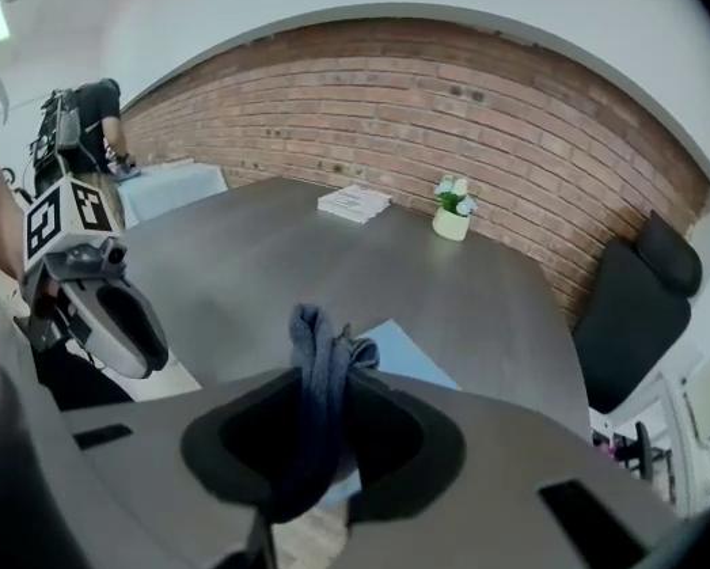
**Question:** Camera-to-spot at x=158, y=246 range?
1) 64.7 cm
2) 36.3 cm
**Answer:** 2)

**Question:** which is nearer, the spot at x=441, y=213 or the spot at x=239, y=363
1) the spot at x=441, y=213
2) the spot at x=239, y=363
**Answer:** 2)

**Question:** Is the spot at x=410, y=314 farther from the camera than the spot at x=314, y=227, or is it the other way around?
1) the spot at x=410, y=314
2) the spot at x=314, y=227
**Answer:** 2)

**Question:** Please identify which of the spot at x=416, y=374 and the spot at x=478, y=257 is nearest the camera.
1) the spot at x=416, y=374
2) the spot at x=478, y=257
**Answer:** 1)

**Question:** How distant is the spot at x=410, y=314 from the spot at x=416, y=374?
1) 3.2 cm
2) 1.7 cm
3) 11.7 cm
4) 6.1 cm
**Answer:** 3)

